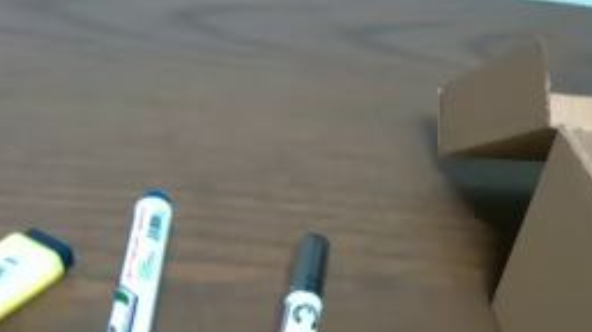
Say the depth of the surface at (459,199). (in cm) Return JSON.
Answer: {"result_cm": 39.8}
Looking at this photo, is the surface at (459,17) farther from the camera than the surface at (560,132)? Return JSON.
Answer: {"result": true}
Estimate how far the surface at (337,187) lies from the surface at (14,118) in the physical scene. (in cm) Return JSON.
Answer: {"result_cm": 16.2}
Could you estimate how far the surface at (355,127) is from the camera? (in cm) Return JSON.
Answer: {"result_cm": 44.3}
